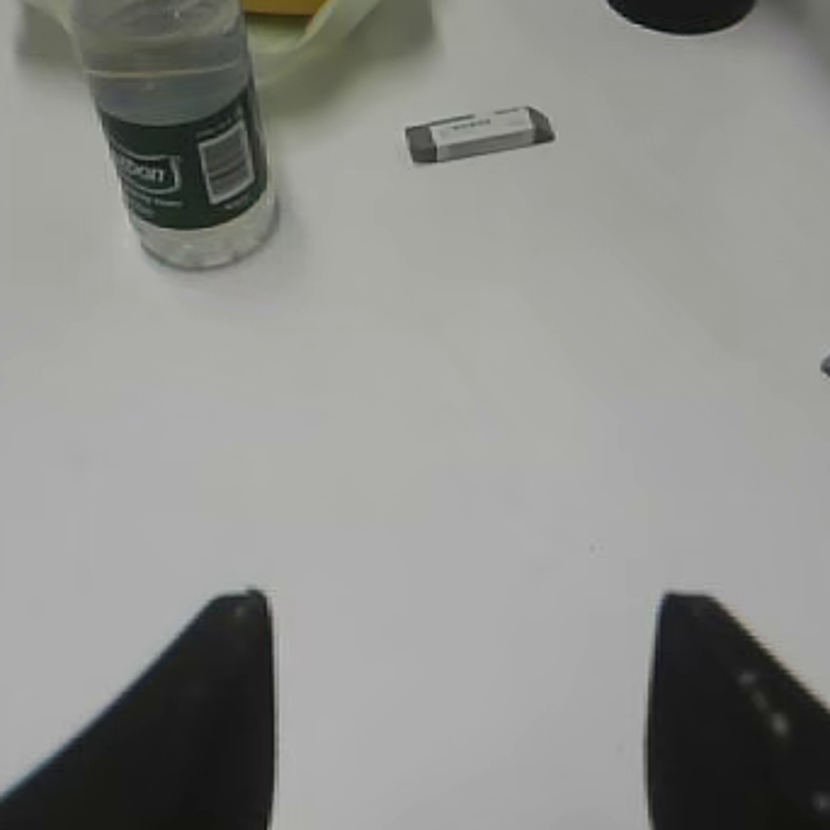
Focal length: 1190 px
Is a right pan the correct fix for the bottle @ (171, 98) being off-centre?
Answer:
no
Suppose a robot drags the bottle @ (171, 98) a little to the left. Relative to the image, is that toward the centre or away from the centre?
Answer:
away from the centre
